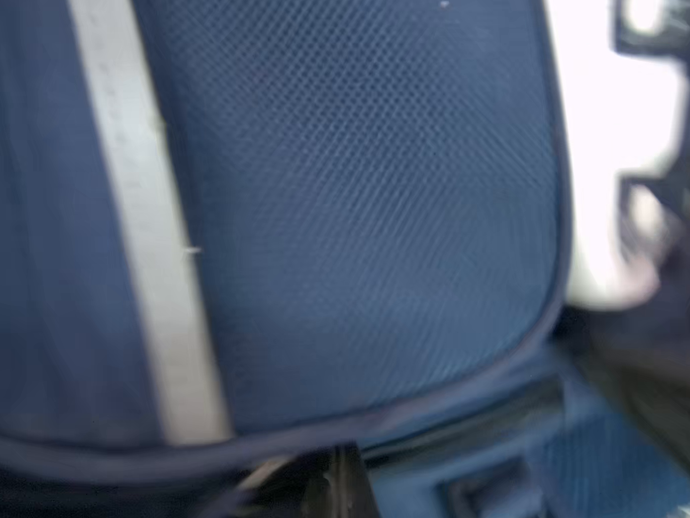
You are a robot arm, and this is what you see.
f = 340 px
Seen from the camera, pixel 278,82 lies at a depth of 6.2 cm.
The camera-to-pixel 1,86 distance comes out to 5.3 cm.
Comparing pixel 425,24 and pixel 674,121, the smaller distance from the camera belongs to pixel 425,24.
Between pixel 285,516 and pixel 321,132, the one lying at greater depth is pixel 285,516.
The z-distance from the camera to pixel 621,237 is 9.7 cm.
